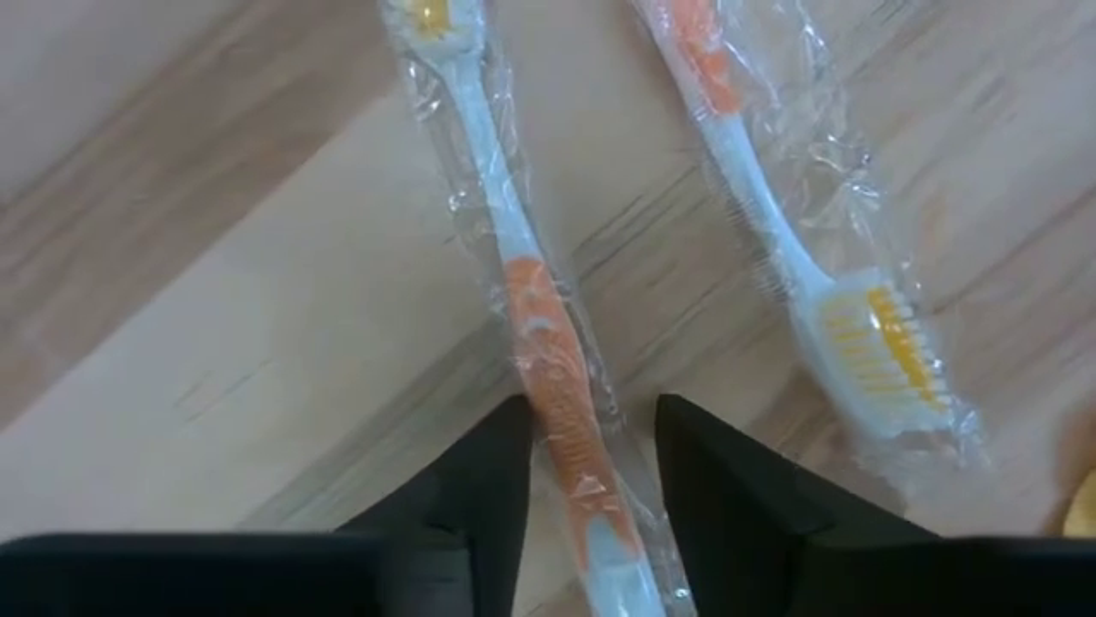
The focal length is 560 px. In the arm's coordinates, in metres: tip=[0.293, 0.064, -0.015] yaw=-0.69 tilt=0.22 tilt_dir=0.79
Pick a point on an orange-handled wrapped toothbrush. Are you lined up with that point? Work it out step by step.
Orange-handled wrapped toothbrush: at (540, 326)
Spot straight below the gripper: (602, 410)
Offset right in the picture ≈ -0.012 m
Offset up in the picture ≈ 0.018 m
Picture right, in the arm's axes = (cos(yaw), sin(yaw)) = (cos(-0.69), sin(-0.69)) = (0.771, -0.637)
Picture up, in the arm's axes = (-sin(yaw), cos(yaw)) = (0.637, 0.771)
Move = offset right × picture right + offset up × picture up = -0.012 × (0.771, -0.637) + 0.018 × (0.637, 0.771) = (0.002, 0.022) m
Goal = tip + move = (0.293, 0.064) + (0.002, 0.022) = (0.295, 0.086) m
Distance to move = √(0.002² + 0.022²) = 0.022 m
Lined up (within 0.02 m)? 0.022 ≥ 0.02, so no
